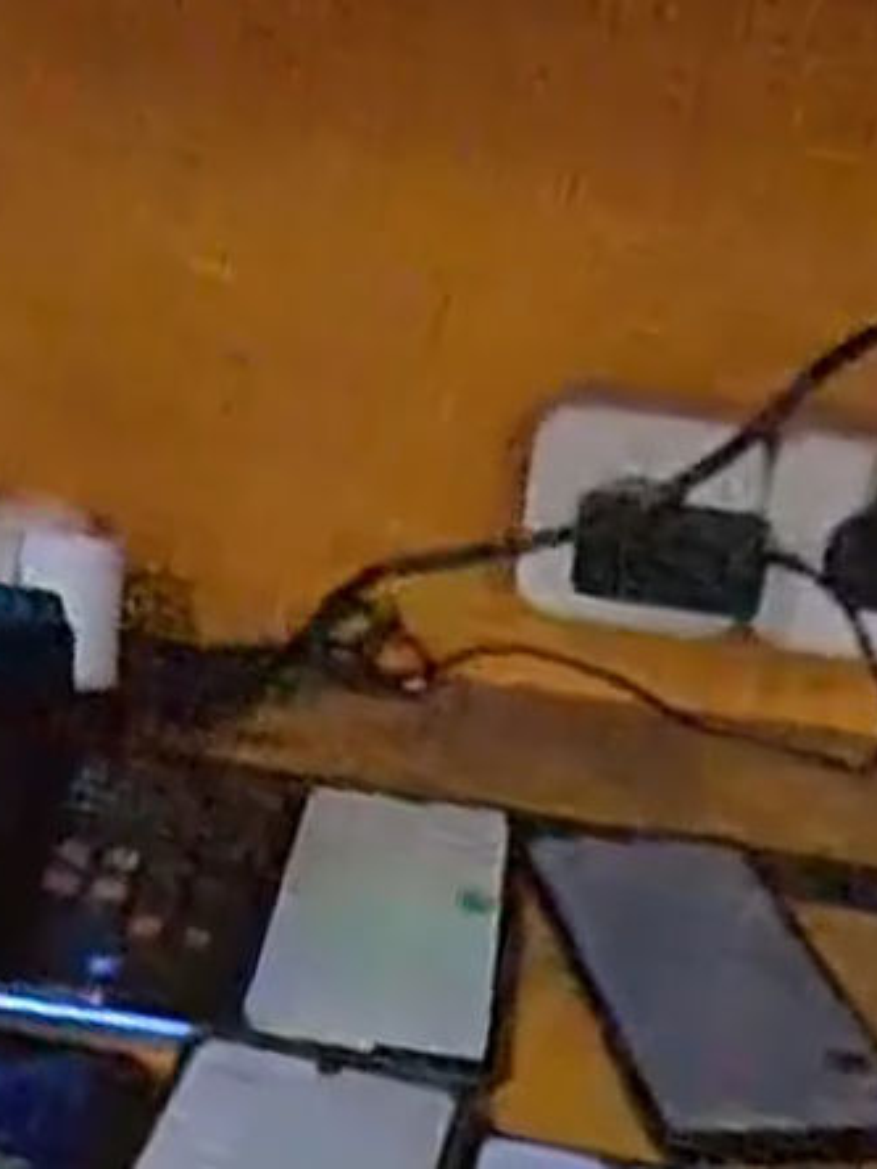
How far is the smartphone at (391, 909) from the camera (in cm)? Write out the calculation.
Edges: (397, 798), (363, 1053)
Actual size parallel to the image plane ≈ 7.8 cm
Size in pixels = √((397 − 363)² + (1053 − 798)²) = 257 px
Focal length ≈ 2000 px
Depth = focal length × actual size ÷ size in pixels = 2000 × 7.8 ÷ 257 = 60.7 cm
